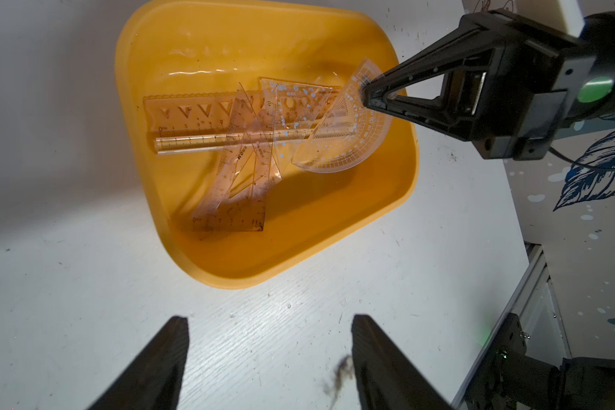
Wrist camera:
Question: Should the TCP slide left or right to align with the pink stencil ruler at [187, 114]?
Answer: left

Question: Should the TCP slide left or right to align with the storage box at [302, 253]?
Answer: right

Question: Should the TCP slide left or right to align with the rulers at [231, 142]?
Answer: left

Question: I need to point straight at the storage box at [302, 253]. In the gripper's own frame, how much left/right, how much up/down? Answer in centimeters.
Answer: 2.0 centimeters right, 2.9 centimeters down

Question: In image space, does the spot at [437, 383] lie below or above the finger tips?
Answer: below

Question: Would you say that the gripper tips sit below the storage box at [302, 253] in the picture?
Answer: yes

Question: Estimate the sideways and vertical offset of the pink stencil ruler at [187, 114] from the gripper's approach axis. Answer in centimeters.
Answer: 6.6 centimeters left, 4.2 centimeters up

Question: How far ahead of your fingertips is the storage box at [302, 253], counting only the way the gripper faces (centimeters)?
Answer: approximately 6.9 centimeters

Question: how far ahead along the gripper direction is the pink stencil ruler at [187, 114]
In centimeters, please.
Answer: approximately 13.9 centimeters

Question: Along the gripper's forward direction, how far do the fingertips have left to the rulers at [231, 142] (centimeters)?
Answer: approximately 14.3 centimeters

